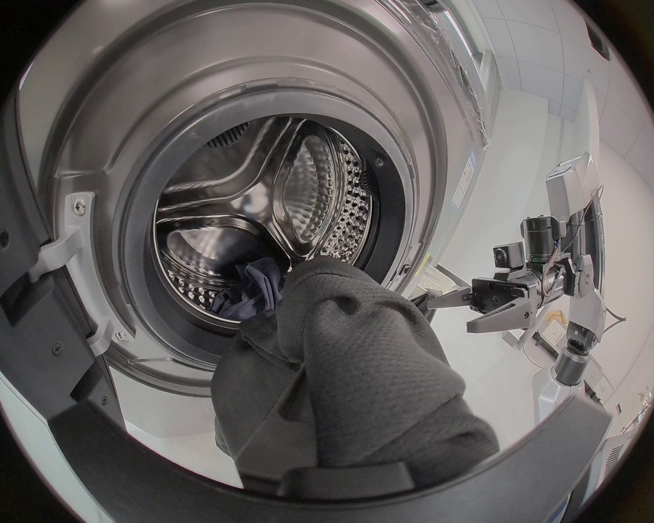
[request] Between point (430, 127) and point (415, 162), how far is it in inches? Leave out the unit.
[reply] 1.8
[request] Compute the depth of point (250, 296) in camera coordinates. I need it in inches. Leave out the unit.
[reply] 11.7
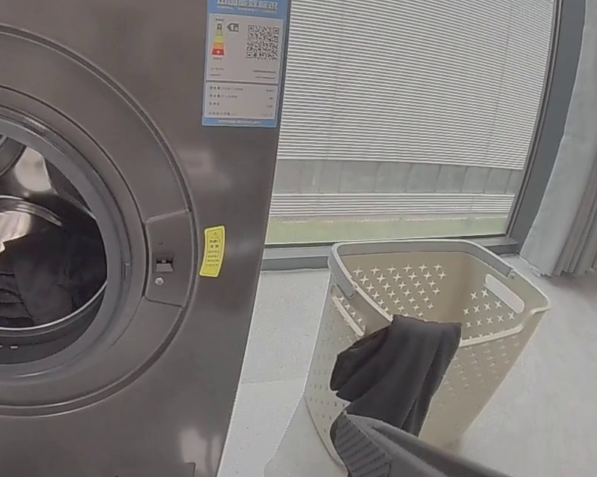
[request] Between point (424, 392) and point (16, 226), how far is it in inches? Leave out the unit.
[reply] 27.1
[request] Compute the depth of point (307, 411) in camera coordinates. I need it in inches. Leave out the unit.
[reply] 32.0
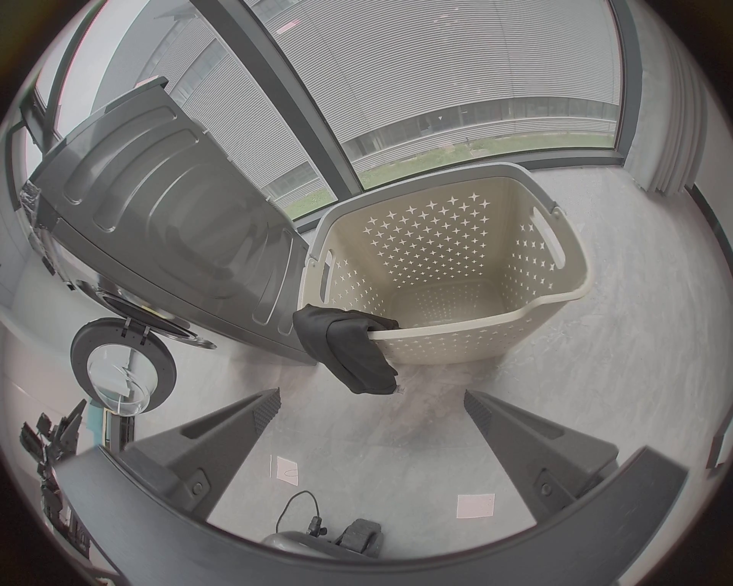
[request] Between point (199, 259) and point (310, 314), how far is it in inches? Leave out the unit.
[reply] 10.7
[request] Compute the depth of point (425, 186) in camera coordinates. I need it in inches. Leave out the unit.
[reply] 12.4
